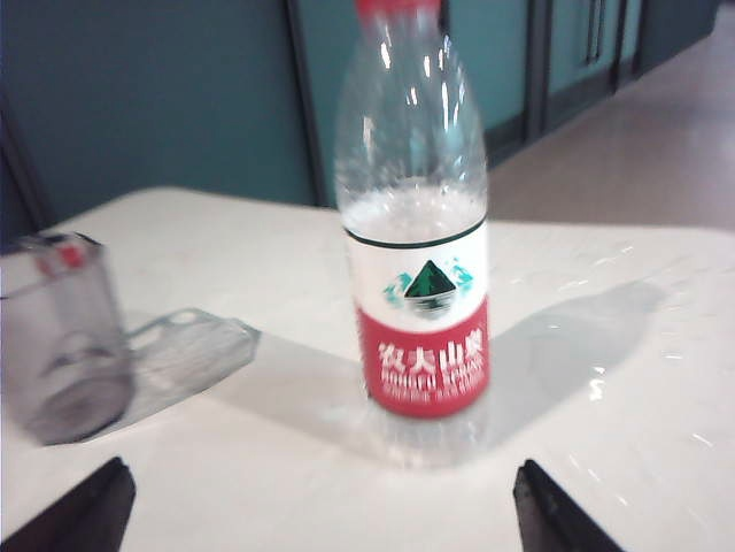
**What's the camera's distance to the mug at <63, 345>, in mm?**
282

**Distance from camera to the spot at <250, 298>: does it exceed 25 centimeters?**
Yes.

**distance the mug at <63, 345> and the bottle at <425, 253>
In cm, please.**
20.7

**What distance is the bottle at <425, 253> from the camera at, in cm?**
20.7

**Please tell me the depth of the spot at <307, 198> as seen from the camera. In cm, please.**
221.7

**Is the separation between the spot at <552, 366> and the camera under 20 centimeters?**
No.

